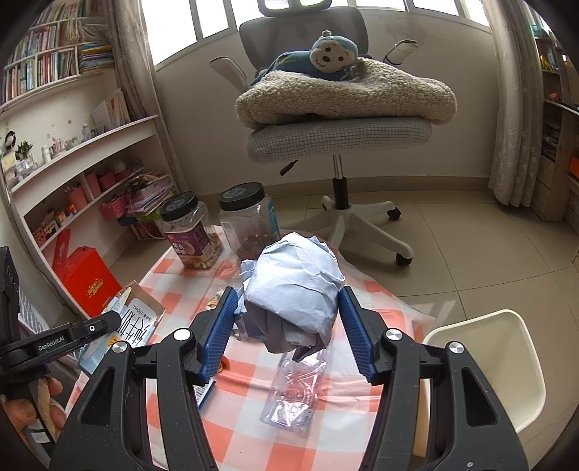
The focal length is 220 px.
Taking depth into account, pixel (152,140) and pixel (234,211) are 121.5 cm apart.
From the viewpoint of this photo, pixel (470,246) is 70.2 cm away.
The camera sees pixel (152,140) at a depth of 114.2 cm.
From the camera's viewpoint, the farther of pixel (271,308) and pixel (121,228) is pixel (121,228).
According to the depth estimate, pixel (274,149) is 43.3 cm from the camera.
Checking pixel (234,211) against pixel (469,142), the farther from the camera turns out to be pixel (469,142).
